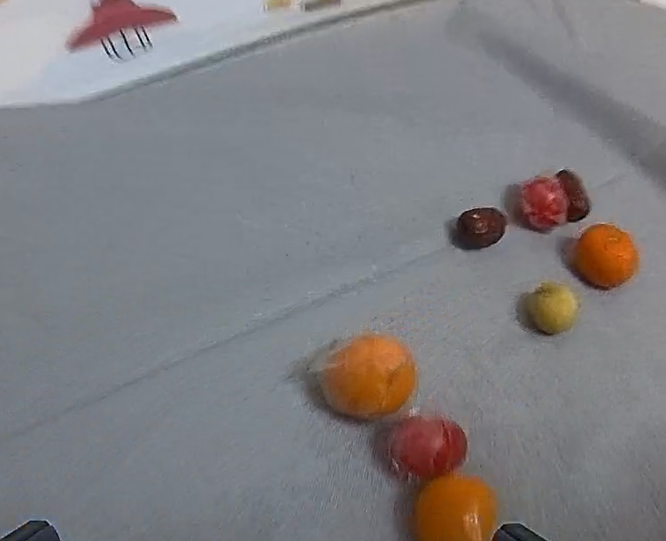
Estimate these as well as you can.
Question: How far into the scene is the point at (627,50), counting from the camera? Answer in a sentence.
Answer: It's about 493 millimetres away.

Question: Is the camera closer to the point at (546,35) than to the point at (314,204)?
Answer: No

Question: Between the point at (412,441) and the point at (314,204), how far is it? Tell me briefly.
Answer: roughly 146 millimetres

